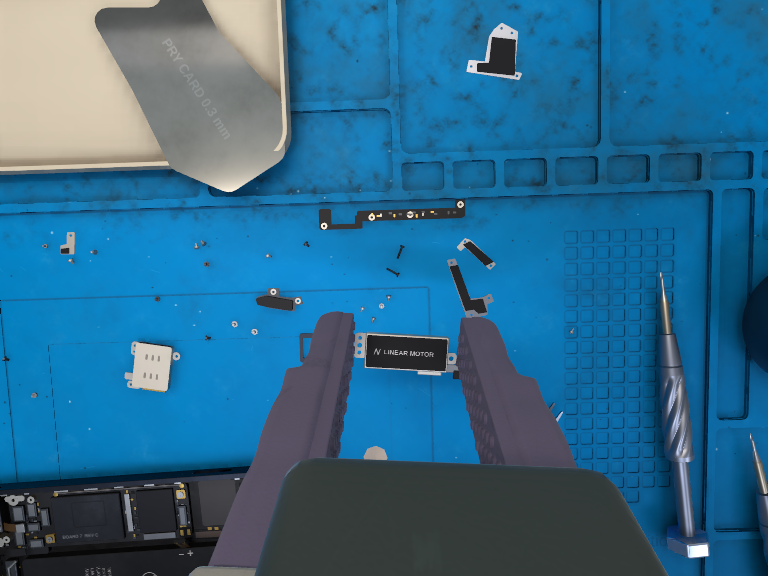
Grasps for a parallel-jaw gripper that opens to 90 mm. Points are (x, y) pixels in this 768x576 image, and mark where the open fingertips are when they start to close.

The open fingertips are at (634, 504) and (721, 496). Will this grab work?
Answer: Yes

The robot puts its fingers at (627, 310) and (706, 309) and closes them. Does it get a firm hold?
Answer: No

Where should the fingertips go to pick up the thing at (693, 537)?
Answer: [[631, 413], [708, 408]]

